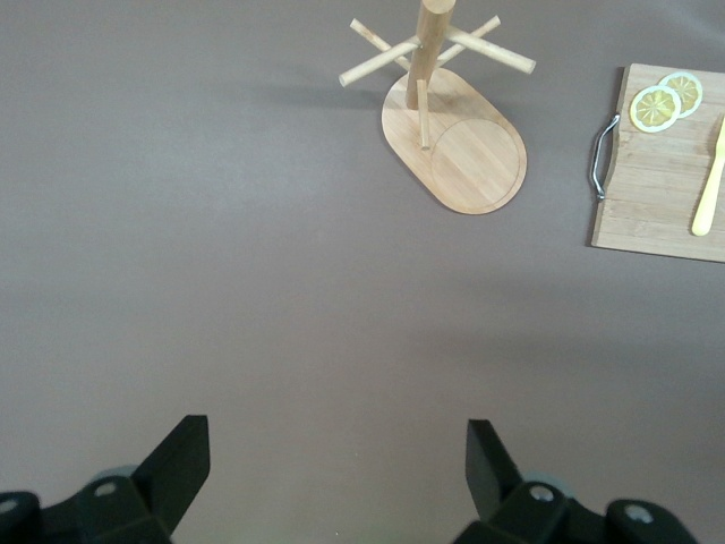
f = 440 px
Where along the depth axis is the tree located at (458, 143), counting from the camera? 23.3 inches
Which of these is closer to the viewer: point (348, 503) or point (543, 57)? point (543, 57)
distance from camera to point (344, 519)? 26.7 inches
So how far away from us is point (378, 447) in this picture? 26.0 inches
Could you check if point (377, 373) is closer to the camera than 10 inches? nope
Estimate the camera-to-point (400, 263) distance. 24.5 inches
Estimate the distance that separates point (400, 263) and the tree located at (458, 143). 7.1 inches
